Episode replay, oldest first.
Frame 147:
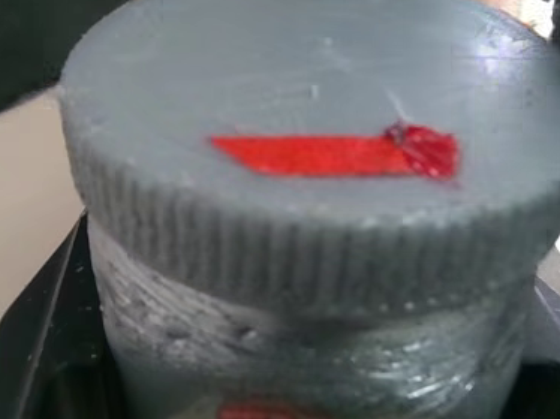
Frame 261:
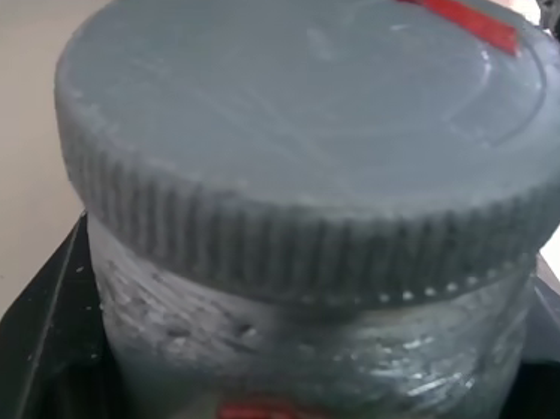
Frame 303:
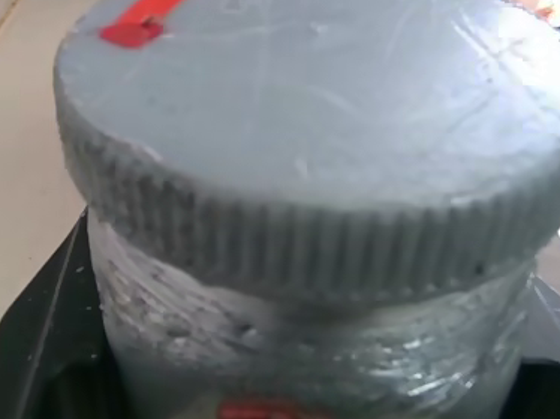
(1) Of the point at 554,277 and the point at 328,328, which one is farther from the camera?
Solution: point at 554,277
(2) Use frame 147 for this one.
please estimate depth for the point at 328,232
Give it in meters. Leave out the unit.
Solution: 0.050
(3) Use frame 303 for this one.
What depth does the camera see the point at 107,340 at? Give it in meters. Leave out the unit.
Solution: 0.062
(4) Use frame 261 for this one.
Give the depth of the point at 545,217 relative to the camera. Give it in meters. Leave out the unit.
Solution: 0.057
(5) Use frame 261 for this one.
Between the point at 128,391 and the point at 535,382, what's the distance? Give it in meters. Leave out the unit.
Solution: 0.042
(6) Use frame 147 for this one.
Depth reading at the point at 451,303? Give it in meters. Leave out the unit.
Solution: 0.054
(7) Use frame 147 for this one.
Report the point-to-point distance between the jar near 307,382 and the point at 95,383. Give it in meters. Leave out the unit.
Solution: 0.022
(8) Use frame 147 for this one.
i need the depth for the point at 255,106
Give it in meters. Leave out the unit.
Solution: 0.054
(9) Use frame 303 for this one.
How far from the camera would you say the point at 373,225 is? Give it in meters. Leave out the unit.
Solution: 0.051
